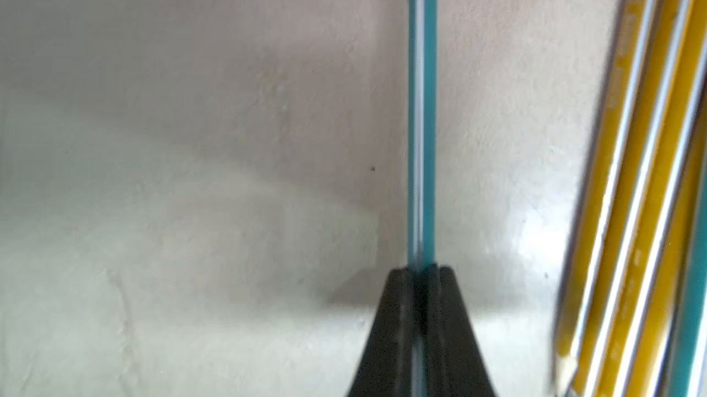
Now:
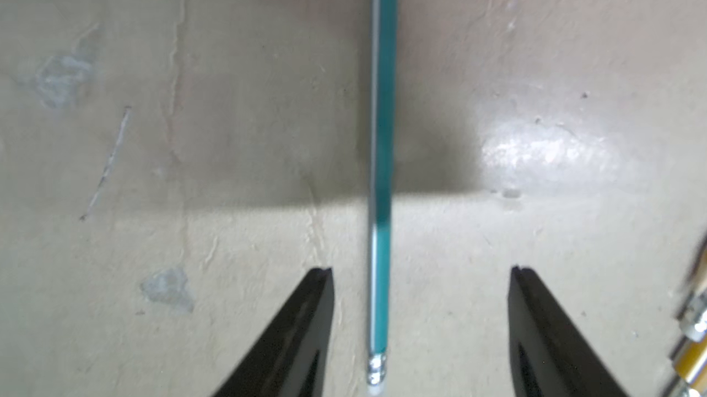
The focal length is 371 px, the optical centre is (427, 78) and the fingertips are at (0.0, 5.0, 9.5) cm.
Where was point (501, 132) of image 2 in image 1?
[296, 213]
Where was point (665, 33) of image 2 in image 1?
[437, 98]
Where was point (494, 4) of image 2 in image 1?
[264, 90]
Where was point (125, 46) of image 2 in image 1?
out of view
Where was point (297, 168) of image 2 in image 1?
[105, 269]
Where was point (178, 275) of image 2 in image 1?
out of view
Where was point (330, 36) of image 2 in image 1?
[124, 137]
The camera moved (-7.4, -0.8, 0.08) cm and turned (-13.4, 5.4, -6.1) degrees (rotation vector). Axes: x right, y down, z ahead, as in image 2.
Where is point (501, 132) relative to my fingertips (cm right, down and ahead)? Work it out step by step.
In image 1: (296, 213)
Lens distortion: small
Corrected for the turn = (296, 213) rotated by (13.4, -5.4, 6.1) degrees = (254, 108)
Shift in x = 254 - 501 = -247 px
Pixels from centre = 254 - 427 = -173 px
Depth = (focal length * move right - pixels from centre * move ahead) / shift = (371 * (-7.4) - (-173) * 0.08) / (-247) = (-2745.4 - (-13.84)) / (-247) = -2731.56 / (-247) = 11.1 cm
Right of the camera = (x - centre x) * depth / focal length = (501 - 427) * 11.1 / 371 = 2.2 cm
Down from the camera = (y - centre y) * depth / focal length = (132 - 78) * 11.1 / 371 = 1.6 cm
From the fingertips = (right, down, depth) - fingertips = (2.2, 1.6, 11.1) - (0.0, 5.0, 9.5) = (2.2, -3.4, 1.6) cm
Between the fingers? no
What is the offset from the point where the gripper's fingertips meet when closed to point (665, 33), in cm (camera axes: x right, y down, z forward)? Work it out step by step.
In image 1: (437, 98)
Lens distortion: small
Corrected for the turn = (437, 98) rotated by (13.4, -5.4, 6.1) degrees = (404, 10)
Shift in x = 404 - 665 = -261 px
Pixels from centre = 404 - 427 = -23 px
Depth = (focal length * move right - pixels from centre * move ahead) / shift = (371 * (-7.4) - (-23) * 0.08) / (-261) = (-2745.4 - (-1.84)) / (-261) = -2743.56 / (-261) = 10.5 cm
Right of the camera = (x - centre x) * depth / focal length = (665 - 427) * 10.5 / 371 = 6.7 cm
Down from the camera = (y - centre y) * depth / focal length = (33 - 78) * 10.5 / 371 = -1.3 cm
From the fingertips = (right, down, depth) - fingertips = (6.7, -1.3, 10.5) - (0.0, 5.0, 9.5) = (6.7, -6.3, 1.0) cm
Between the fingers? no
